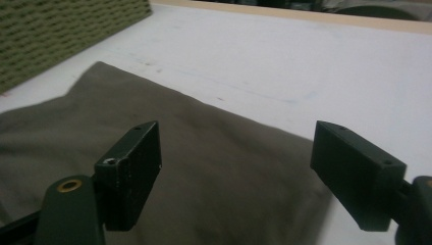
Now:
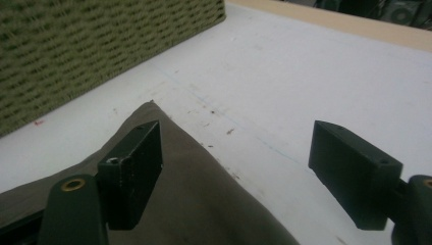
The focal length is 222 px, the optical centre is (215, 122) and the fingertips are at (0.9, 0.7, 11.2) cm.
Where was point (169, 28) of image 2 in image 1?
[108, 19]
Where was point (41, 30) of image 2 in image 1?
[4, 18]
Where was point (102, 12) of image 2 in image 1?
[52, 6]
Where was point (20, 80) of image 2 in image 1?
out of view
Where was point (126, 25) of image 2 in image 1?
[72, 16]
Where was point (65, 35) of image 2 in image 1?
[24, 23]
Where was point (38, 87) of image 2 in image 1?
[3, 65]
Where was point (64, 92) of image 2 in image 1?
[26, 70]
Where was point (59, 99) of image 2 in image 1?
[22, 76]
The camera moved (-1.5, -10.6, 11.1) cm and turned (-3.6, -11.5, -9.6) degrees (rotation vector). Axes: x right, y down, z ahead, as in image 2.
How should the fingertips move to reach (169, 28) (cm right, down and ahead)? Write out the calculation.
Same point in image 1: (108, 19)
Lens distortion: small
Without the rotation = (108, 19) rotated by (3.6, 11.5, 9.6) degrees = (175, -3)
Disparity in y = -3 − 28 = -31 px
Pixels from centre = -3 − 122 = -125 px
Depth = (focal length × move down − pixels from centre × move ahead) ÷ disparity = (222 × (-10.6) − (-125) × 11.1) ÷ (-31) = (-2353.2 − (-1387.5)) ÷ (-31) = -965.7 ÷ (-31) = 31.2 cm
Right of the camera = (x − centre x) × depth ÷ focal length = (169 − 215) × 31.2 ÷ 222 = -6.5 cm
Down from the camera = (y − centre y) × depth ÷ focal length = (28 − 122) × 31.2 ÷ 222 = -13.2 cm
Offset = (right, down, depth) − fingertips = (-6.5, -13.2, 31.2) − (0.9, 0.7, 11.2) = (-7.4, -13.9, 20.0) cm
Between the fingers? no
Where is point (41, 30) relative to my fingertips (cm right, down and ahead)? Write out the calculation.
Same point in image 1: (4, 18)
Lens distortion: small
Without the rotation = (4, 18) rotated by (3.6, 11.5, 9.6) degrees = (89, -10)
Disparity in x = 89 − 41 = 48 px
Pixels from centre = 89 − 215 = -126 px
Depth = (focal length × move right − pixels from centre × move ahead) ÷ disparity = (222 × (-1.5) − (-126) × 11.1) ÷ 48 = (-333 − (-1398.6)) ÷ 48 = 1065.6 ÷ 48 = 22.2 cm
Right of the camera ≈ -17.6 cm
Down from the camera ≈ -9.3 cm
Offset = (right, down, depth) − fingertips = (-17.6, -9.3, 22.2) − (0.9, 0.7, 11.2) = (-18.5, -10.0, 11.0) cm
Between the fingers? no
